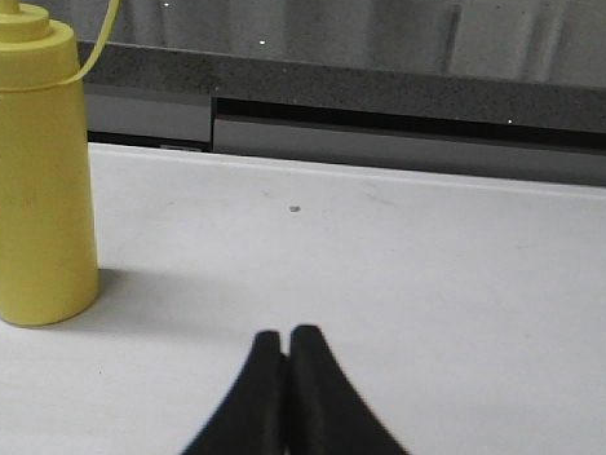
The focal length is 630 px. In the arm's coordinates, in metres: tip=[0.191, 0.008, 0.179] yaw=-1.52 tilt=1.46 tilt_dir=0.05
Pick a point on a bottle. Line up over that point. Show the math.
Bottle: pixel (13, 75)
Spot straight below the gripper: below the picture
Gap right in the picture ≈ -0.132 m
Gap up in the picture ≈ 0.202 m
Picture right, in the arm's axes = (cos(yaw), sin(yaw)) = (cos(-1.52), sin(-1.52)) = (0.051, -0.999)
Picture up, in the arm's axes = (-sin(yaw), cos(yaw)) = (0.999, 0.051)
Move = gap right · picture right + gap up · picture up = -0.132 · (0.051, -0.999) + 0.202 · (0.999, 0.051) = (0.195, 0.142) m
Goal = tip + move = (0.191, 0.008) + (0.195, 0.142) = (0.386, 0.150) m
Distance to move = √(0.195² + 0.142²) = 0.241 m
Lined up to begin with (within 0.02 m)? 0.241 ≥ 0.02, so no
